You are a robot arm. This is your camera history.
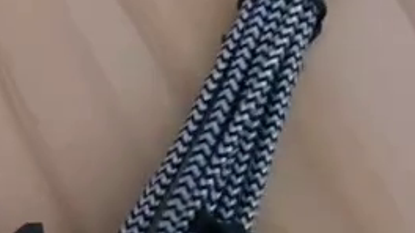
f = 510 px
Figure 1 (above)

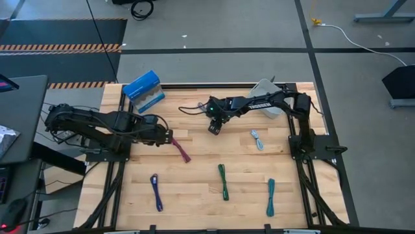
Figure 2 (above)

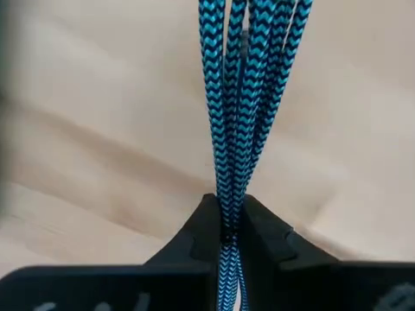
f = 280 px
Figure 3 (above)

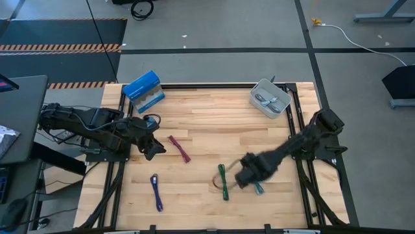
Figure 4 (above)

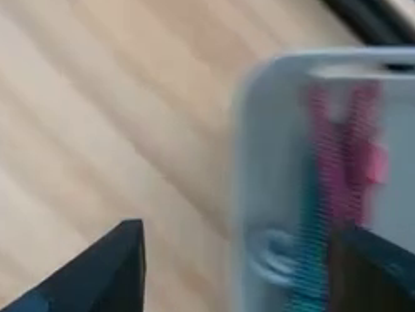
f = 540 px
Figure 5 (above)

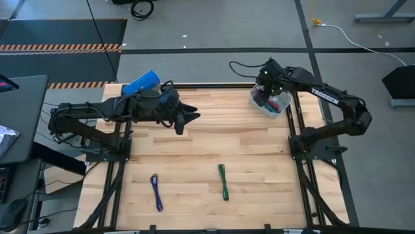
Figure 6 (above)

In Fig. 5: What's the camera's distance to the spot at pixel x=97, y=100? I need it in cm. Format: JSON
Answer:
{"result_cm": 29.8}
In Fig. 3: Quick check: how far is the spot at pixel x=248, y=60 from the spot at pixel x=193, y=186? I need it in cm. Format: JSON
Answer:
{"result_cm": 10.1}
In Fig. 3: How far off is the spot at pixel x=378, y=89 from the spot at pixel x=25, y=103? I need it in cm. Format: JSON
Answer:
{"result_cm": 18.1}
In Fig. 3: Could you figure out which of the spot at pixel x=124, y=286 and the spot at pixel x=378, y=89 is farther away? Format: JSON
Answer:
{"result": "spot at pixel x=378, y=89"}
